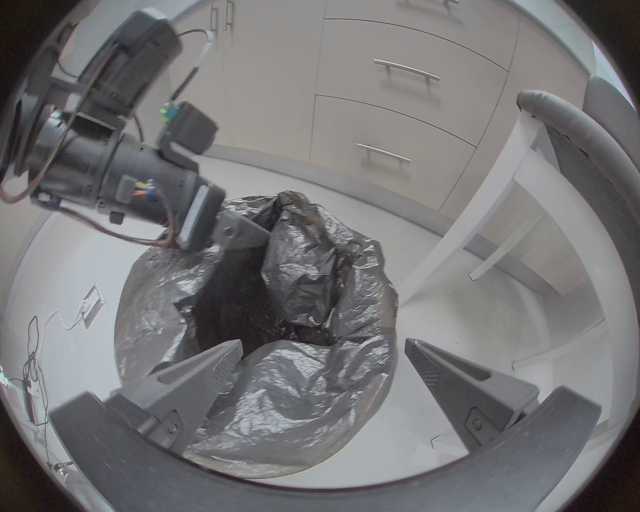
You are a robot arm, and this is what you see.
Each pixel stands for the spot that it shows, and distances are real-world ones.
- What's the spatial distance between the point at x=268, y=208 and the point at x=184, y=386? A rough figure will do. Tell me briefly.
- Estimated: 6 inches.
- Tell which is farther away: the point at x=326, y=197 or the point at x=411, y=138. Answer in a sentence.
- The point at x=326, y=197 is the farther one.
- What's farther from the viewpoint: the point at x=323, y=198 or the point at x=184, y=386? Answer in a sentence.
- My answer is the point at x=323, y=198.
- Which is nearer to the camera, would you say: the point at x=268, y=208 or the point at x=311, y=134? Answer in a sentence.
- The point at x=268, y=208 is closer to the camera.
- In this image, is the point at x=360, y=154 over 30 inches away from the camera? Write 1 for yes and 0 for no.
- 0
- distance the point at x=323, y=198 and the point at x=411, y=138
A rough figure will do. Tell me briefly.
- Looks like 14 inches.
